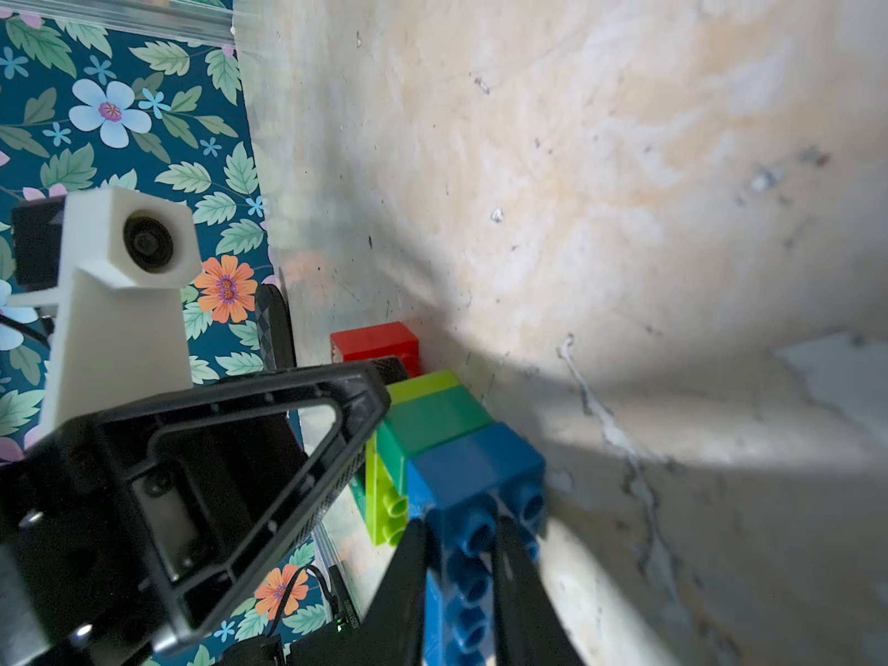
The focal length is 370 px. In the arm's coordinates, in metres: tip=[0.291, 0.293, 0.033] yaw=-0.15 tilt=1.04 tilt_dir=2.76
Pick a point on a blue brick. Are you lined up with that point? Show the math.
Blue brick: pixel (471, 479)
Spot straight below the gripper: (525, 501)
Error right in the picture ~ 0.003 m
Error up in the picture ~ 0.017 m
Picture right, in the arm's axes = (cos(yaw), sin(yaw)) = (cos(-0.15), sin(-0.15)) = (0.989, -0.149)
Picture up, in the arm's axes = (-sin(yaw), cos(yaw)) = (0.149, 0.989)
Move = error right * picture right + error up * picture up = 0.003 * (0.989, -0.149) + 0.017 * (0.149, 0.989) = (0.005, 0.016) m
New position = tip + move = (0.291, 0.293) + (0.005, 0.016) = (0.296, 0.309) m
Distance to move = sqrt(0.005**2 + 0.016**2) = 0.017 m
Lined up (within 0.02 m)? 0.017 < 0.02, so yes
